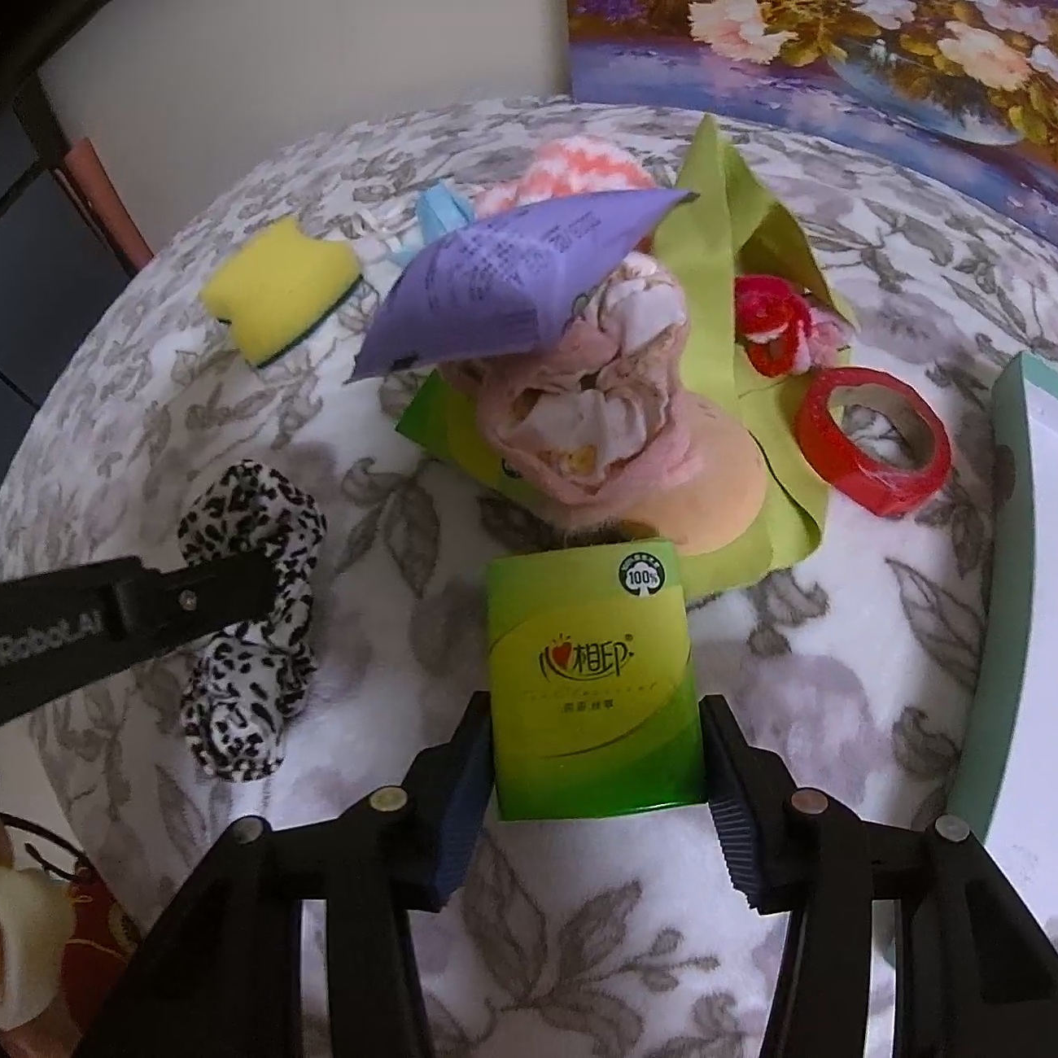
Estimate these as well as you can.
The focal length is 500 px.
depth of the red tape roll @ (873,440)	15.9 cm
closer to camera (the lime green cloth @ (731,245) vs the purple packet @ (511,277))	the purple packet
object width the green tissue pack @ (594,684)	4.5 cm
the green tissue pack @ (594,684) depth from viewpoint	10.6 cm
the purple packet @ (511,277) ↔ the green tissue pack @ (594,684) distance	9.3 cm
